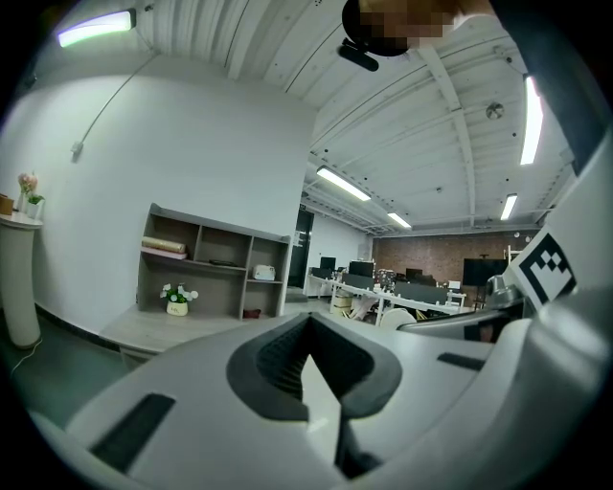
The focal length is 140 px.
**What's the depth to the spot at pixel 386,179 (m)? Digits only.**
2.36

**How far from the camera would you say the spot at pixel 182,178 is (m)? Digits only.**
0.67

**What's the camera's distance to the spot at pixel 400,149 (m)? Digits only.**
1.58

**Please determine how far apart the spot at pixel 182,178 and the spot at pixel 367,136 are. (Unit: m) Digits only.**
2.04

